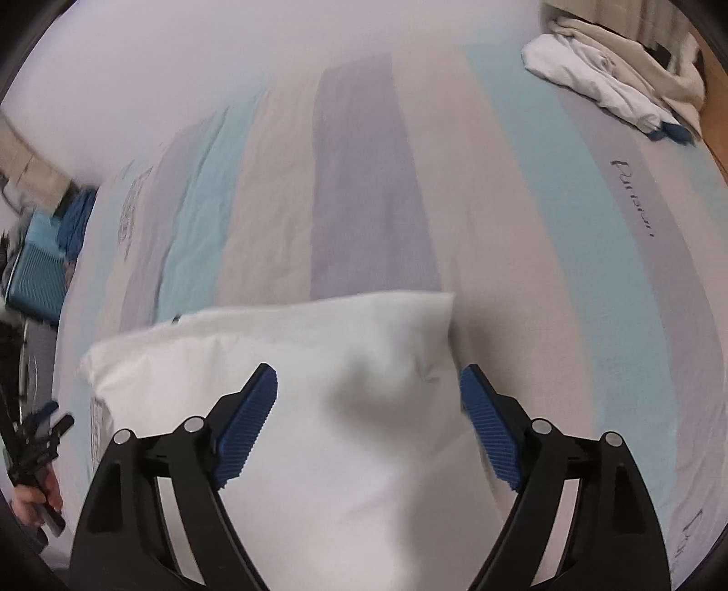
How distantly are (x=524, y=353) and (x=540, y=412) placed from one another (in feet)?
0.19

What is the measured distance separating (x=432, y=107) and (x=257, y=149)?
28.5cm

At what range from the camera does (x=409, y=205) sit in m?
0.30

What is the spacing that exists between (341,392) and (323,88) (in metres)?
0.49

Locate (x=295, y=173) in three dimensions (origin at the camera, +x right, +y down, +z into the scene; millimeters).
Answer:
(-100, -180, 357)

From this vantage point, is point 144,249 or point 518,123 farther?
point 144,249

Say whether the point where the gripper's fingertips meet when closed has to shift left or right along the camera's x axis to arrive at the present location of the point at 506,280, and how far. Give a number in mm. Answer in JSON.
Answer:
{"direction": "right", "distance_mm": 135}

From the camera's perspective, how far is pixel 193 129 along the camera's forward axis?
48.5cm

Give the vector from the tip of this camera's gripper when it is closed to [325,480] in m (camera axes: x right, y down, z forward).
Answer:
(-0.038, 0.120, 0.080)

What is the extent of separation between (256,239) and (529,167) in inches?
14.16

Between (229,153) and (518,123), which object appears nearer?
(518,123)

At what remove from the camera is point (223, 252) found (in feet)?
1.15

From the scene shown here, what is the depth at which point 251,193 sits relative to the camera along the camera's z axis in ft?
1.22

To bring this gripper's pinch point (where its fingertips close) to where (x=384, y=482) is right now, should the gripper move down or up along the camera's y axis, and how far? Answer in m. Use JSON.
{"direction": "down", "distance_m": 0.115}

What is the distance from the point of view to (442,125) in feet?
1.05

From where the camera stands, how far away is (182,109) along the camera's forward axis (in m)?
0.49

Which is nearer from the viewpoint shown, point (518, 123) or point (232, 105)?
point (518, 123)

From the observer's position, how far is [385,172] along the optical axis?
0.32m

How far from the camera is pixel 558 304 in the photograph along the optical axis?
23.0 cm

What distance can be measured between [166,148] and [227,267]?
49.8 centimetres

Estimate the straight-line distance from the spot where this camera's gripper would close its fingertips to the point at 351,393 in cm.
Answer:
10.5

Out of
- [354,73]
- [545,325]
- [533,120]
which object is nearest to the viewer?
[545,325]

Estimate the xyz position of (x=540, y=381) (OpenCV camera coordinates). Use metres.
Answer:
(0.156, 0.071, 0.212)

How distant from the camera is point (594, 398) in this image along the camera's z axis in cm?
19.0

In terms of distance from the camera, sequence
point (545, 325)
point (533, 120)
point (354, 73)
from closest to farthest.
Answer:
point (545, 325), point (533, 120), point (354, 73)

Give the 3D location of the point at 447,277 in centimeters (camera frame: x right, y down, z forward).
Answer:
(7.8, -2.4, 26.7)

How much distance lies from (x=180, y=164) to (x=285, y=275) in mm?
433
